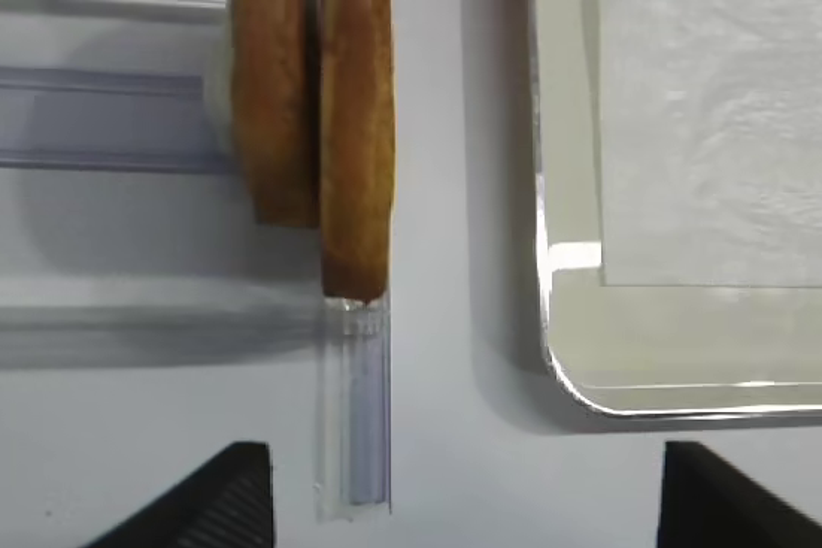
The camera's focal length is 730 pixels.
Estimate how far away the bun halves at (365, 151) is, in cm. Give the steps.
Physical size ≈ 1.8 cm
Edge pixels: (319, 151), (394, 151)
Size in pixels = 394 - 319 = 75 px
Distance = focal length × physical size / size in pixels = 730 × 1.8 / 75 = 17.5 cm
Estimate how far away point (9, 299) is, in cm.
25.1
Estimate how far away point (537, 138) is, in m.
0.28
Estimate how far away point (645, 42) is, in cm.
30.4
